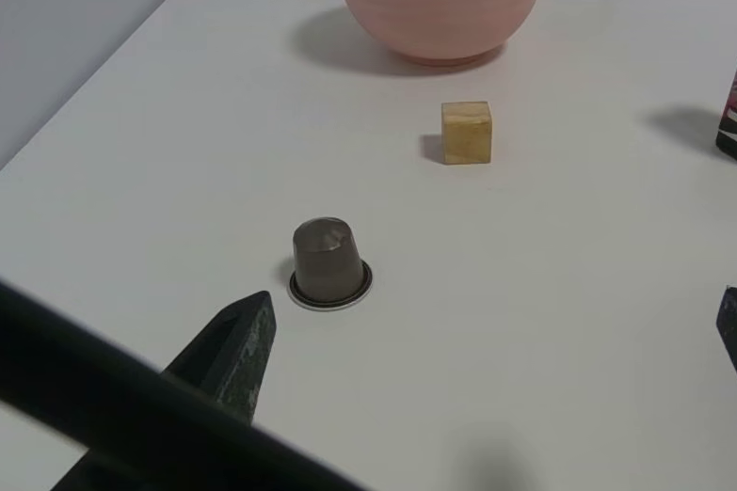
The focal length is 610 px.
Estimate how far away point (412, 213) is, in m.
0.298
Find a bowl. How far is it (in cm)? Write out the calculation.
Position in the image: (441, 22)
Edge pixels: (360, 23), (521, 23)
Apparent span = 521 - 360 = 161 px
Actual span ≈ 10.5 cm
Depth = focal length * actual span / apparent span = 610 * 10.5 / 161 = 39.8 cm
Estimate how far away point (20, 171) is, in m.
0.331
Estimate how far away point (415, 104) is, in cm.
38.0
